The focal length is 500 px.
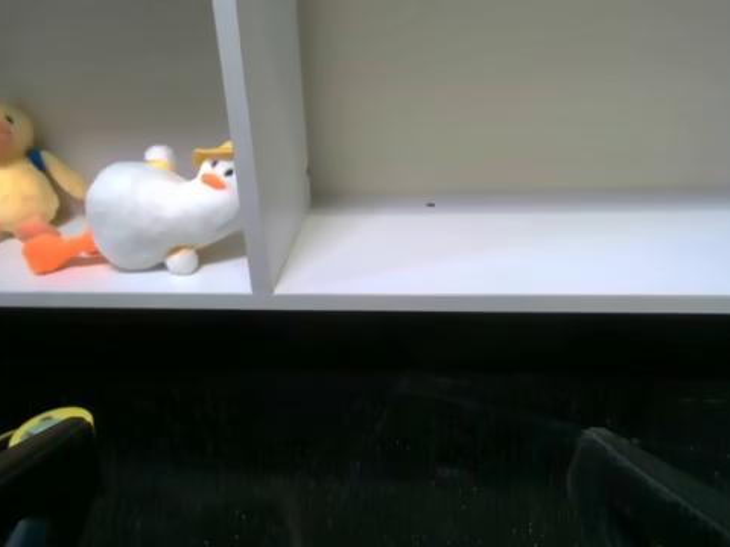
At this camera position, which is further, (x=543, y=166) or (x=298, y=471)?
(x=543, y=166)

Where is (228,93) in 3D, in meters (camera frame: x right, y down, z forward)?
(-0.076, -0.100, 0.272)

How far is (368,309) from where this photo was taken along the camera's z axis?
12.48 inches

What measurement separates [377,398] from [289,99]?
0.232 m

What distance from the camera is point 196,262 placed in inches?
13.45

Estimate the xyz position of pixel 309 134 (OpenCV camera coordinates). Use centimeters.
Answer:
(-5.0, -12.3, 43.9)

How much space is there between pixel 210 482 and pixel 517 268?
238 millimetres

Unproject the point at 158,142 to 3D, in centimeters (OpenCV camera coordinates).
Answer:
(-18.4, -11.7, 43.3)

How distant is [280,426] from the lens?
0.334 m

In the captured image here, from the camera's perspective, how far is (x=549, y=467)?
29.9 cm

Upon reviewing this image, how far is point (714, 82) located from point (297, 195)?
34.1cm

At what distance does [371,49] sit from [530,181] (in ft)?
0.586

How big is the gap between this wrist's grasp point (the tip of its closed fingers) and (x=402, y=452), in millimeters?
229

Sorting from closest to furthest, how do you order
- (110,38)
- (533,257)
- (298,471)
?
(298,471), (533,257), (110,38)

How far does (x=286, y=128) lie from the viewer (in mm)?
363

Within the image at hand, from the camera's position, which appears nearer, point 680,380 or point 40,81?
point 680,380

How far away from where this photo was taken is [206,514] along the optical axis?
273 millimetres

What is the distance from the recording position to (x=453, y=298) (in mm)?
312

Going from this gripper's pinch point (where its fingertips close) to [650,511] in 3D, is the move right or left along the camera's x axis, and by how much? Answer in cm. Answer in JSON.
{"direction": "right", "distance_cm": 4.8}

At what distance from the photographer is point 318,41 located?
0.410 m

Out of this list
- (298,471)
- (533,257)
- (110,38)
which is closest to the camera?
(298,471)

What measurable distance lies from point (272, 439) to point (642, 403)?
247 millimetres

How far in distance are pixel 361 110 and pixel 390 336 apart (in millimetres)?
195

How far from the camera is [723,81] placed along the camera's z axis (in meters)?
0.409

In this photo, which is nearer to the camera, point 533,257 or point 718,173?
point 533,257

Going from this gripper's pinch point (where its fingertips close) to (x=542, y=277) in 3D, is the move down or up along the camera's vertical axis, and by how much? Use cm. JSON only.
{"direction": "up", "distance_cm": 2.9}

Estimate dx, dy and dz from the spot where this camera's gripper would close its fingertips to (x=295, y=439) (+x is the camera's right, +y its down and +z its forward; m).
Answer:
(-0.040, 0.077, 0.223)
